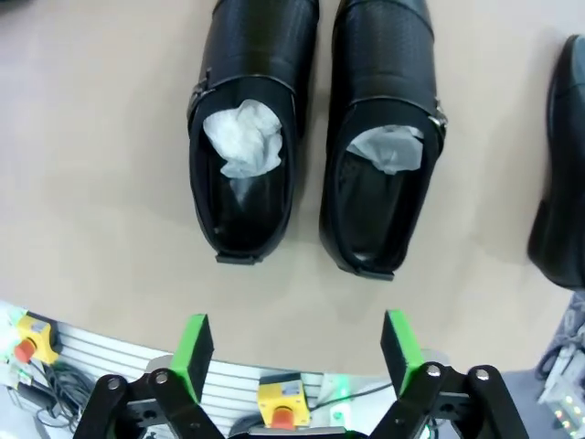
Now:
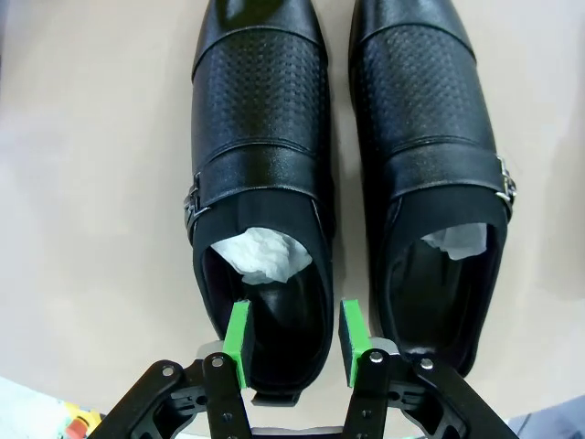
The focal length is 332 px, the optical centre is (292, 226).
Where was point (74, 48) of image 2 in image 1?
out of view
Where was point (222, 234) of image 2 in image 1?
[220, 108]
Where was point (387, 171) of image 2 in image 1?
[349, 88]
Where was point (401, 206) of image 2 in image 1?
[355, 111]
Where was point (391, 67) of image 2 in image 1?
[365, 25]
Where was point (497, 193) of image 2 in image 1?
[430, 117]
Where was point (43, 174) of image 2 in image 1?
[56, 74]
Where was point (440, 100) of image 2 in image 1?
[397, 50]
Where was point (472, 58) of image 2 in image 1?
[430, 35]
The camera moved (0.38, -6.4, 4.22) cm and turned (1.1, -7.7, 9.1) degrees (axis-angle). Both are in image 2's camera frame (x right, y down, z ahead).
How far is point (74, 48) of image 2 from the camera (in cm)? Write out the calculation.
Same point in image 1: out of view, so can't triangulate
Estimated depth: about 20.6 cm
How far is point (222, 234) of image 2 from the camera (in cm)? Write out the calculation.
Same point in image 1: (220, 108)
Lens distortion: too large to triangulate
Estimated depth: about 14.4 cm
